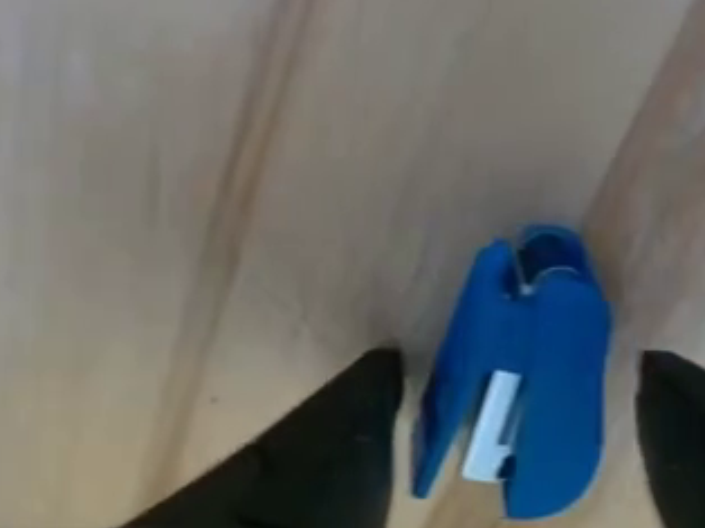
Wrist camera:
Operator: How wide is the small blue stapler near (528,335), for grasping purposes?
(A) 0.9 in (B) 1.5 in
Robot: A
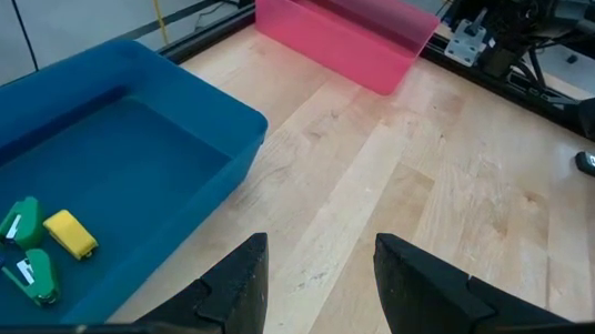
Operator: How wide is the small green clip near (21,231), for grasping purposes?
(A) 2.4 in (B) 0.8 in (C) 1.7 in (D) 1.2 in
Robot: D
